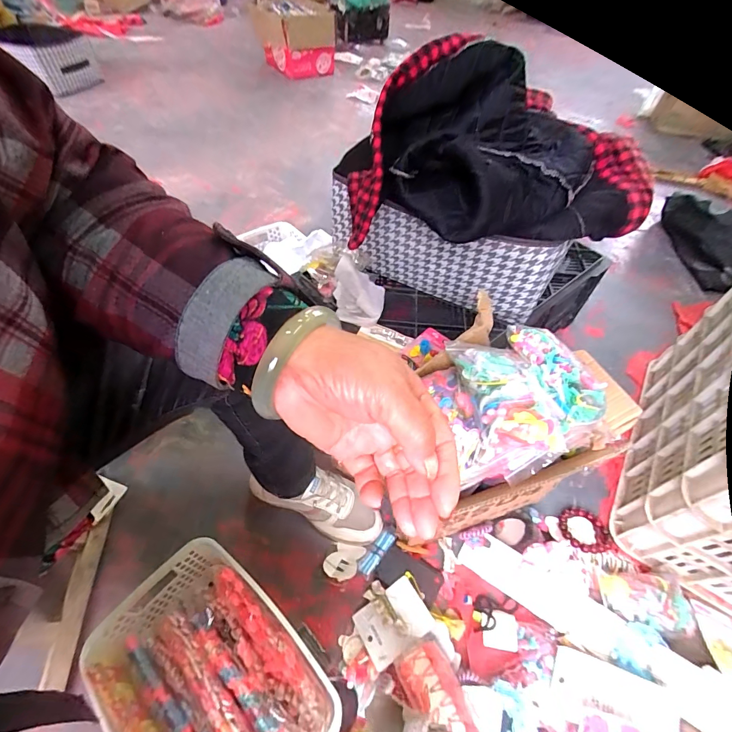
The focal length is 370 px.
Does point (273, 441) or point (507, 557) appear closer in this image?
point (273, 441)

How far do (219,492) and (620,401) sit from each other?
658 mm

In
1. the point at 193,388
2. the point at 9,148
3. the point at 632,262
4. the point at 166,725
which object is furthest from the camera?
the point at 632,262

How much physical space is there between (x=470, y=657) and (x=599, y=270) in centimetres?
76.2

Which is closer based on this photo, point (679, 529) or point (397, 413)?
point (397, 413)

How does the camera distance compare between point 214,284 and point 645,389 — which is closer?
point 214,284

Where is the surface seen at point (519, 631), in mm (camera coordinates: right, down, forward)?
(222, 383, 539)

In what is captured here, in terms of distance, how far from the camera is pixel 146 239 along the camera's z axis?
8.97 inches

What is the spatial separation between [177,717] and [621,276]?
1322 millimetres

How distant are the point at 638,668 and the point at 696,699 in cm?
6.6

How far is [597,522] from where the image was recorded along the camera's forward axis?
661mm

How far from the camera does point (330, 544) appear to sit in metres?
0.626

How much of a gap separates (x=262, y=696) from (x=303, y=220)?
3.998 feet

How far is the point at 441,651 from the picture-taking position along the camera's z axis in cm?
51.6

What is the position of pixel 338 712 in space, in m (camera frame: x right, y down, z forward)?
(-0.032, 0.397, 0.429)

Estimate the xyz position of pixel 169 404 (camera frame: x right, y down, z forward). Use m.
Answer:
(-0.187, 0.037, 0.357)

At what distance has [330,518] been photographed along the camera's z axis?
59.9 cm

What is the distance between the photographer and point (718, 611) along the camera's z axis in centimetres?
56.9

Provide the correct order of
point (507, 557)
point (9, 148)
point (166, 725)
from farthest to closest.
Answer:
1. point (507, 557)
2. point (166, 725)
3. point (9, 148)

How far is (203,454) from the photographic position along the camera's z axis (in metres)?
0.721

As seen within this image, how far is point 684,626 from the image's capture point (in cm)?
54.0

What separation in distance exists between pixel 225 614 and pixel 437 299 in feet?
1.985

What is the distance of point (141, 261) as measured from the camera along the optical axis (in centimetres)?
22.2
